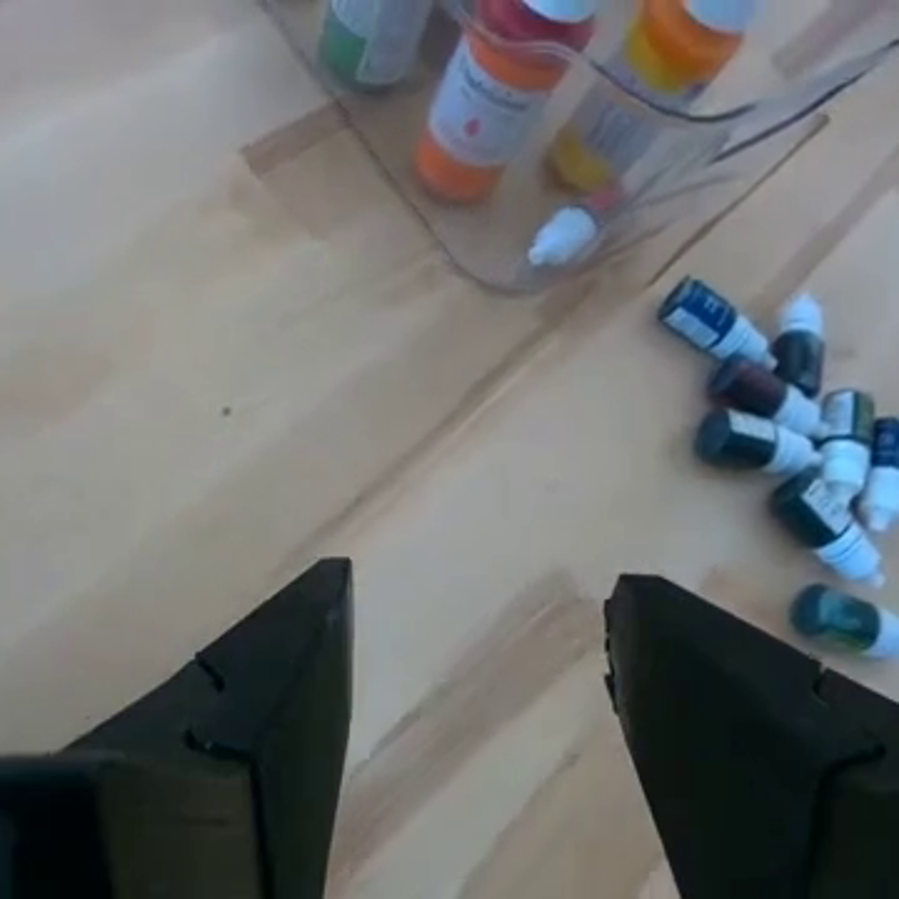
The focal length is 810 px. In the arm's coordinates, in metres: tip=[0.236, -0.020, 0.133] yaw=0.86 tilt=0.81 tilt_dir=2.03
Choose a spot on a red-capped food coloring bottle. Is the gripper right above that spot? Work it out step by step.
Red-capped food coloring bottle: at (490, 101)
Spot straight below the gripper: (270, 694)
Offset right in the image ~ 0.047 m
Offset up in the image ~ 0.183 m
Image right, in the arm's axes = (cos(yaw), sin(yaw)) = (cos(0.86), sin(0.86)) = (0.652, 0.758)
Image up, in the arm's axes = (-sin(yaw), cos(yaw)) = (-0.758, 0.652)
Move = offset right * image right + offset up * image up = 0.047 * (0.652, 0.758) + 0.183 * (-0.758, 0.652) = (-0.108, 0.155) m
New position = tip + move = (0.236, -0.020) + (-0.108, 0.155) = (0.128, 0.135) m
Length of the move = sqrt((-0.108)**2 + 0.155**2) = 0.189 m
Lined up (within 0.02 m)? 0.189 >= 0.02, so no
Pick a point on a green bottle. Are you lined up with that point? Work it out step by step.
Green bottle: at (368, 46)
Spot straight below the gripper: (270, 694)
Offset right in the image ~ 0.014 m
Offset up in the image ~ 0.224 m
Image right, in the arm's axes = (cos(yaw), sin(yaw)) = (cos(0.86), sin(0.86)) = (0.652, 0.758)
Image up, in the arm's axes = (-sin(yaw), cos(yaw)) = (-0.758, 0.652)
Move = offset right * image right + offset up * image up = 0.014 * (0.652, 0.758) + 0.224 * (-0.758, 0.652) = (-0.161, 0.157) m
New position = tip + move = (0.236, -0.020) + (-0.161, 0.157) = (0.075, 0.137) m
Length of the move = sqrt((-0.161)**2 + 0.157**2) = 0.225 m
Lined up (within 0.02 m)? 0.225 >= 0.02, so no
